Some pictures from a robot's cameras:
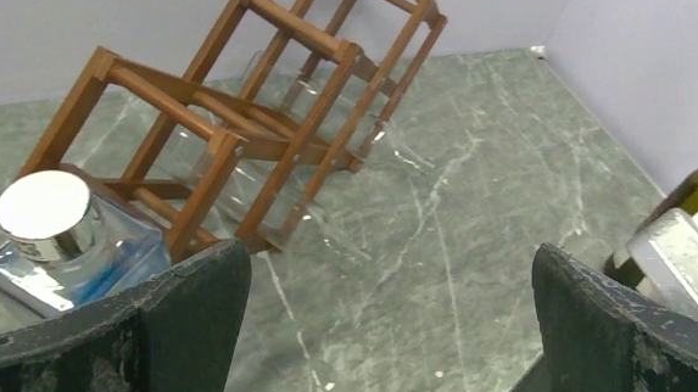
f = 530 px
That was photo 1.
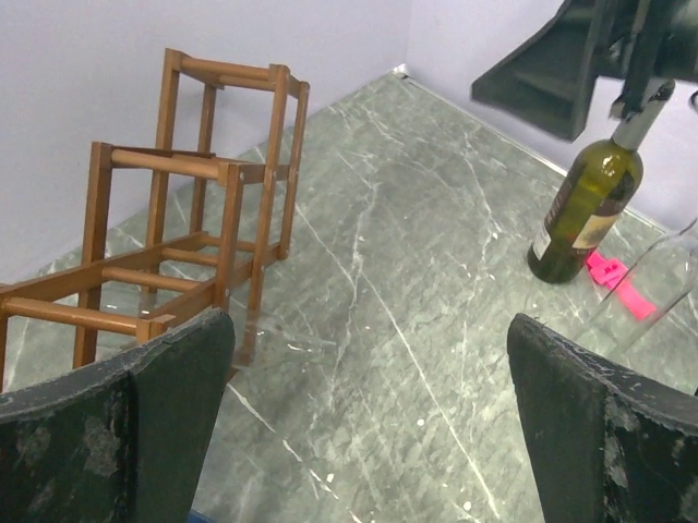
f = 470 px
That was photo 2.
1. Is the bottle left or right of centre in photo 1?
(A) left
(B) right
A
